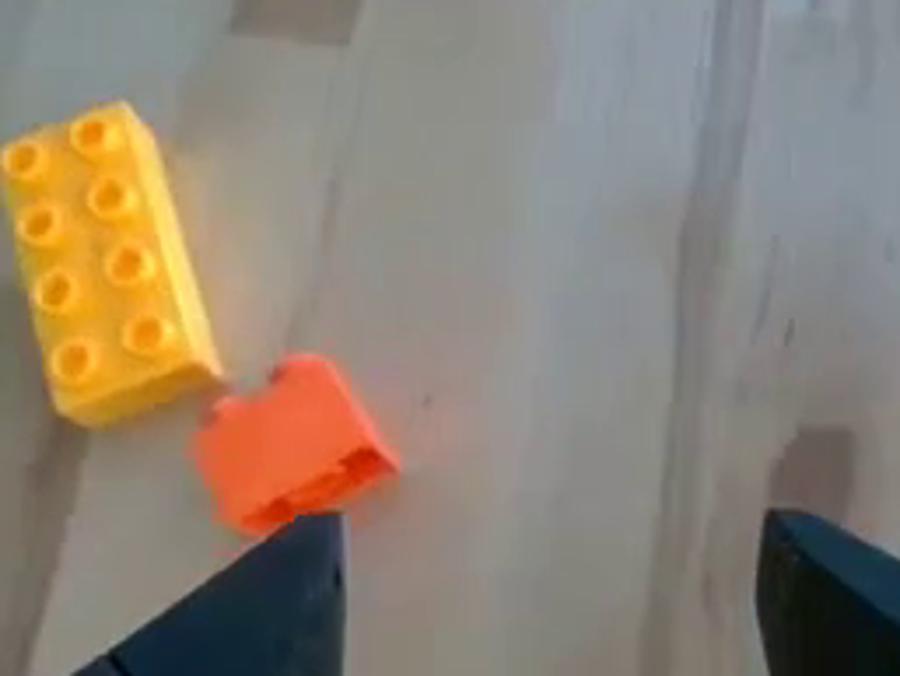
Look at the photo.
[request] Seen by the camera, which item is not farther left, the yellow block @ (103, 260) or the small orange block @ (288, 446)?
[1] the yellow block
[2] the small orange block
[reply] 2
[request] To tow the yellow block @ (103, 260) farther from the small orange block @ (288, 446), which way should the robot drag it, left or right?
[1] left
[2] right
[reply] 1
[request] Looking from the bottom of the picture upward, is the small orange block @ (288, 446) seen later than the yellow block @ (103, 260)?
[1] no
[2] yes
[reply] 1
